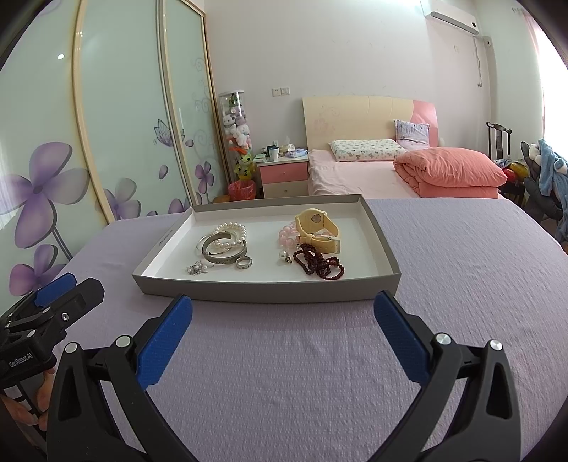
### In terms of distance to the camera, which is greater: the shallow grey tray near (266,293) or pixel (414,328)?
The shallow grey tray near (266,293)

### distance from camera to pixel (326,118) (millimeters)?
1899 mm

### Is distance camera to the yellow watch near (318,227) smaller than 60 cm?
Yes

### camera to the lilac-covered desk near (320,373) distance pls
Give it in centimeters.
15.4 cm

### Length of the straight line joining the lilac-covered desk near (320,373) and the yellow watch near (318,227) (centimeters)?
20.8 cm

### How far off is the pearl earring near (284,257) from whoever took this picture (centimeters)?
29.3 cm

